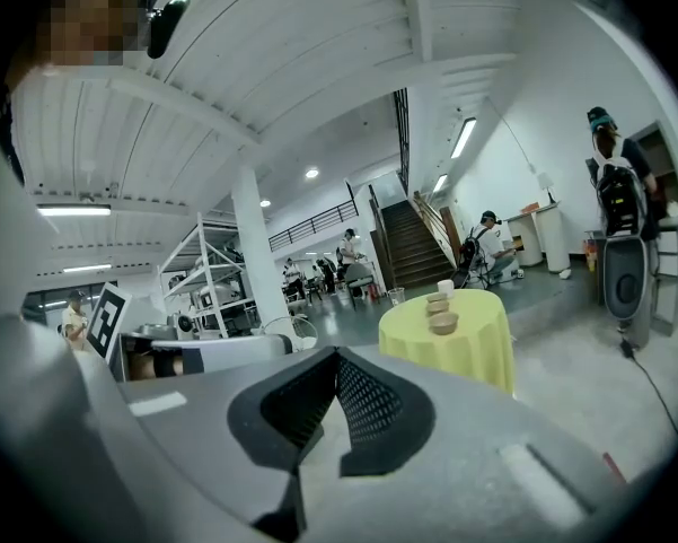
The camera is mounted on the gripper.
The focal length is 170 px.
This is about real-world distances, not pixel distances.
A straight line from pixel (455,167) to pixel (495,312) would be 4.8 meters long.
The actual distance between pixel (450,136) and pixel (351,212) is close to 5.1 meters.
In camera coordinates, pixel (450,136) has a depth of 2.3 meters.
Seen from the camera, pixel (495,312) lies at a depth of 0.5 meters.
From where the picture was taken, pixel (351,212) is about 7.2 meters away.
Pixel (397,169) has a depth from the camera of 7.1 meters.
